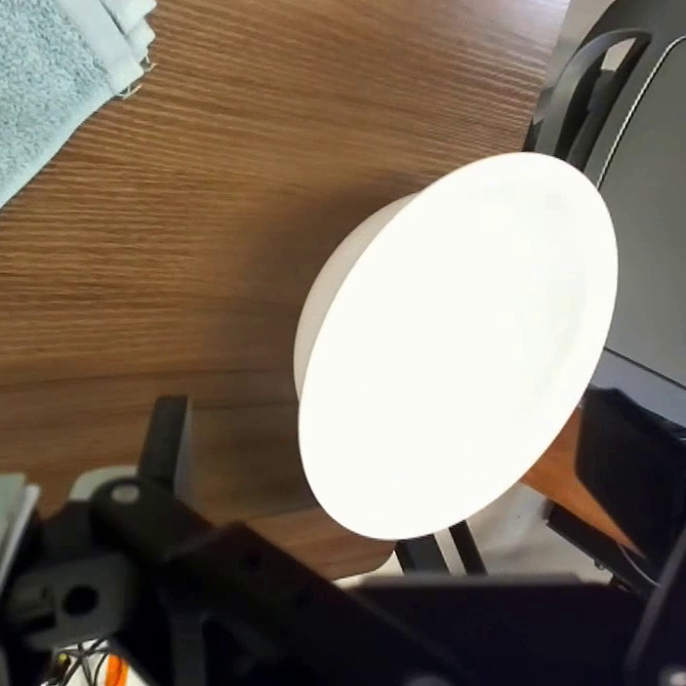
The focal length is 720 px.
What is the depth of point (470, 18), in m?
0.360
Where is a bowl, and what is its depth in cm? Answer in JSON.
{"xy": [461, 349], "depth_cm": 41.7}
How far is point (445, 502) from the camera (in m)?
0.404
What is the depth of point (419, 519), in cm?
39.1
